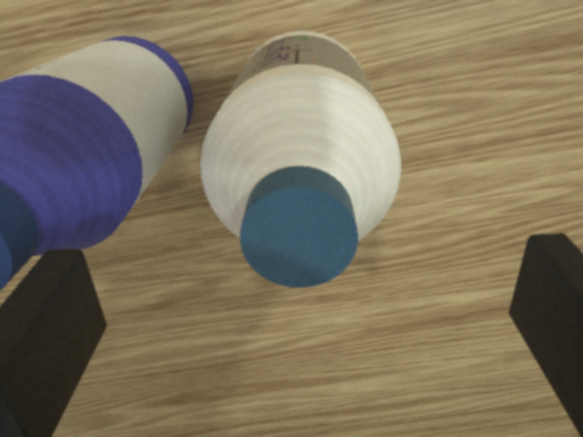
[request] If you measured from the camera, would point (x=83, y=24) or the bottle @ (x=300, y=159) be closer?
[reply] The bottle @ (x=300, y=159)
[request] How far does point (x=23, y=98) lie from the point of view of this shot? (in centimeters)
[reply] 13 cm
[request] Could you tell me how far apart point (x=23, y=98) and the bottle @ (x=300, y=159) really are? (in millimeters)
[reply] 81 mm
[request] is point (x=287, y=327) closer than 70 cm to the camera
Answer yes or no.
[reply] Yes
